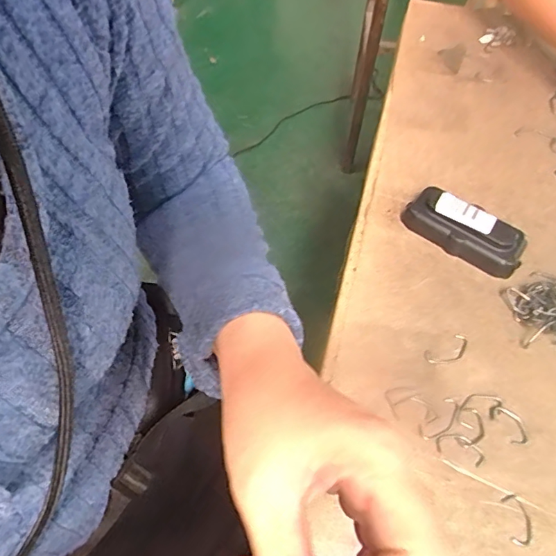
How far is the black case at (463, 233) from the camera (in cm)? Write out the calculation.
Edges: (407, 204), (521, 263)
True size ≈ 11.9 cm
Size in pixels = sqrt((521 - 407)^2 + (263 - 204)^2) = 128 px
Focal length ≈ 460 px
Depth = focal length * true size / size in pixels = 460 * 11.9 / 128 = 42.8 cm
